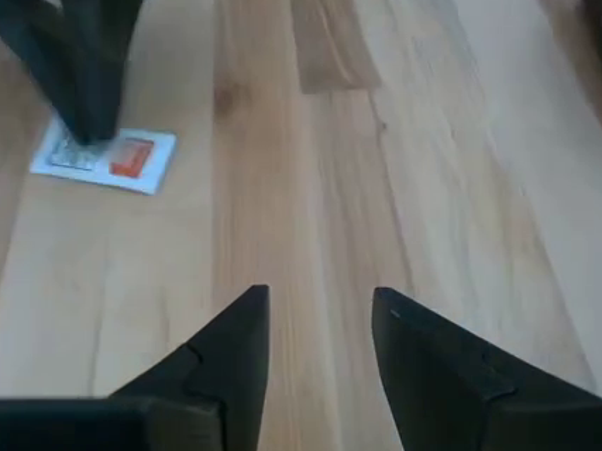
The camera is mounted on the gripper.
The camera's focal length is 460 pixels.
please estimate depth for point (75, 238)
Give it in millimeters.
186

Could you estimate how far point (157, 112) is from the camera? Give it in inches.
8.5

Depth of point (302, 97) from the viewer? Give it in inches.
8.6

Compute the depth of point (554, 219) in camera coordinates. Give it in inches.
7.3

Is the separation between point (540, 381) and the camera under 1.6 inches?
no

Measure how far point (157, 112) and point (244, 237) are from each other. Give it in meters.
0.082

